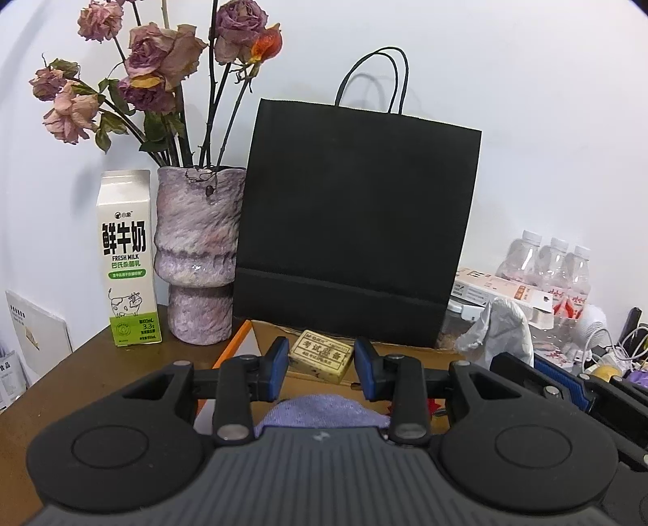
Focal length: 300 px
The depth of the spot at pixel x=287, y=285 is 0.349 m.
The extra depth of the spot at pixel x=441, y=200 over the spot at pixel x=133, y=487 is 0.262 m.
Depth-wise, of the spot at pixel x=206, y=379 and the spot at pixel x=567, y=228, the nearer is the spot at pixel x=206, y=379.
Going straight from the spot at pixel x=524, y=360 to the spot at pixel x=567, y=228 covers 0.430 m.
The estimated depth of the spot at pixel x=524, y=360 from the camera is 0.122 m.
